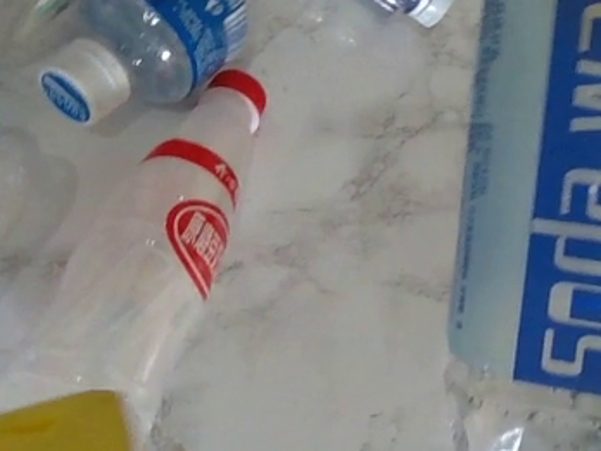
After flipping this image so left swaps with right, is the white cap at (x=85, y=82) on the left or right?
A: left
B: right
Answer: B
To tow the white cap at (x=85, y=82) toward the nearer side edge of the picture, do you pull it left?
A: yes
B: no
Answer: A
